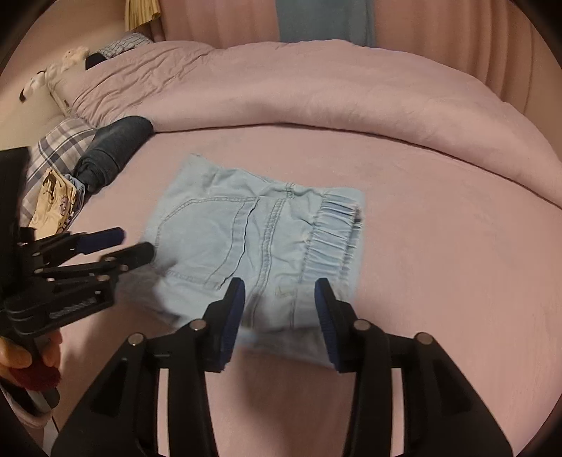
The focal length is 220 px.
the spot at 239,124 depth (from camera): 38.1 cm.
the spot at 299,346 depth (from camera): 14.2 cm.
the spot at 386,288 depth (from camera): 16.4 cm.
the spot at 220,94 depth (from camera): 35.7 cm.
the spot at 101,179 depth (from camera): 32.9 cm.
